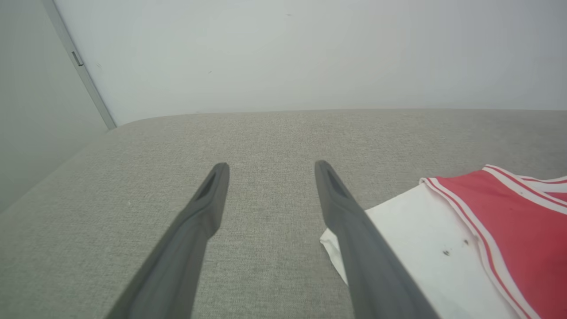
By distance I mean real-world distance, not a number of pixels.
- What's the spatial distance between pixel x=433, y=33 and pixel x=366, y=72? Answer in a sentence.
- Between pixel x=433, y=33 and pixel x=366, y=72, the distance is 166 millimeters.
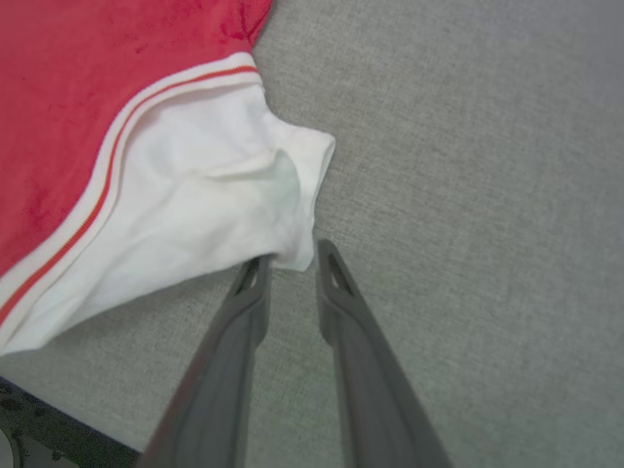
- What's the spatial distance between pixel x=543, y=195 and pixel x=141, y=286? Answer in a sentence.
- Between pixel x=543, y=195 and pixel x=141, y=286, the distance is 182 millimeters.
